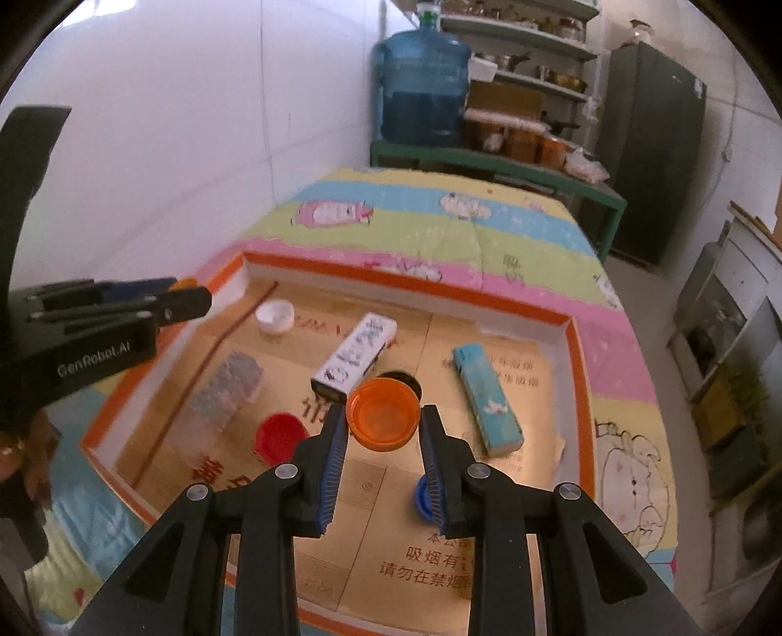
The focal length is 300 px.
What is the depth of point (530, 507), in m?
0.063
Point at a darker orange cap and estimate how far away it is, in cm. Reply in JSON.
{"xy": [382, 414], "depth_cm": 12.2}
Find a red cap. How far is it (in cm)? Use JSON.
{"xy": [279, 436], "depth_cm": 15.7}
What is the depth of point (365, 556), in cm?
12.2
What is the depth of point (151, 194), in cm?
21.3
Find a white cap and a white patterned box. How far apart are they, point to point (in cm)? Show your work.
White cap: at (275, 316), depth ≈ 22.3 cm
White patterned box: at (355, 360), depth ≈ 19.0 cm
Gap across the image ≈ 7.3 cm
Depth gap = 22.3 - 19.0 = 3.3 cm
Total distance = √(gap across the image² + depth gap²) = √(7.3² + 3.3²) = 8.0 cm
